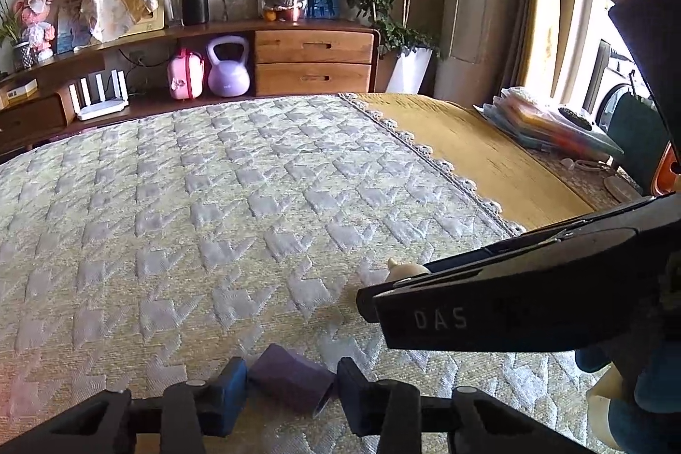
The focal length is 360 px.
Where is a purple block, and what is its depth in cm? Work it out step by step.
Position in the image: (301, 383)
Edges: (279, 401), (304, 357)
Apparent size = √((304 − 279)² + (401 − 357)²) = 51 px
True size ≈ 2.2 cm
Distance = focal length × true size ÷ apparent size = 360 × 2.2 ÷ 51 = 15.5 cm
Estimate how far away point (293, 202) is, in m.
0.267
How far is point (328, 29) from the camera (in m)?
1.198
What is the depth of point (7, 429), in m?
0.134
